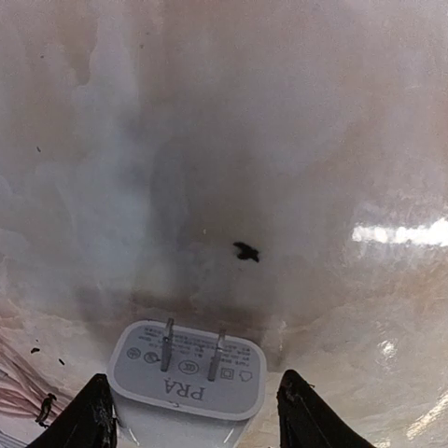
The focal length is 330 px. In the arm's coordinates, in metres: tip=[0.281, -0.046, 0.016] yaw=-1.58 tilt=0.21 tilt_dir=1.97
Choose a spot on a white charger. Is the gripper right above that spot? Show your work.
White charger: at (188, 385)
Going straight down, the gripper lands at: (194, 387)
Error right in the image ≈ 0.000 m
Error up in the image ≈ 0.018 m
Image right, in the arm's axes = (cos(yaw), sin(yaw)) = (cos(-1.58), sin(-1.58)) = (-0.009, -1.000)
Image up, in the arm's axes = (-sin(yaw), cos(yaw)) = (1.000, -0.009)
Move = error right · image right + error up · image up = 0.000 · (-0.009, -1.000) + 0.018 · (1.000, -0.009) = (0.018, 0.000) m
Target = tip + move = (0.281, -0.046) + (0.018, 0.000) = (0.299, -0.046) m
Distance to move = √(0.018² + 0.000²) = 0.018 m
Lined up (within 0.02 m)? 0.018 < 0.02, so yes
